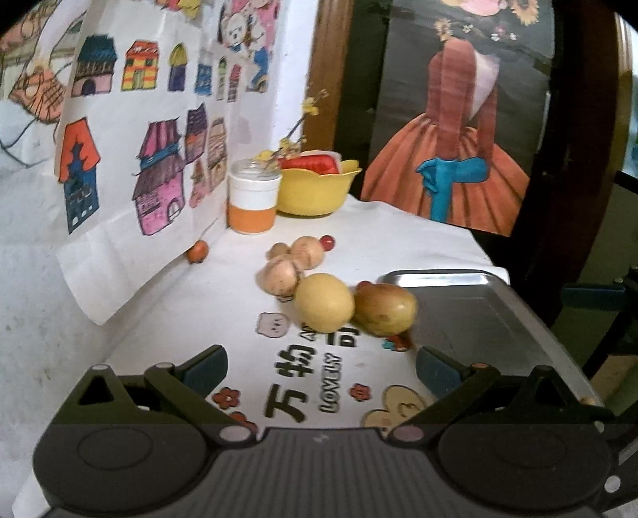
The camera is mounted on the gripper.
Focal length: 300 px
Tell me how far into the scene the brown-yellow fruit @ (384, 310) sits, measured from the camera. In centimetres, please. 27.0 centimetres.
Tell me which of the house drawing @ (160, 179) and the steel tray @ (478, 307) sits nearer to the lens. The house drawing.
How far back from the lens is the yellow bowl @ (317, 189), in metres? 0.489 metres.
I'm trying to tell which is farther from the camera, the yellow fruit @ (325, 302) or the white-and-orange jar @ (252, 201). The white-and-orange jar.
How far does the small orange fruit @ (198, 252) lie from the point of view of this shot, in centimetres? 34.7 centimetres.
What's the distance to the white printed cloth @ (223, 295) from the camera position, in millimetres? 317 millimetres.
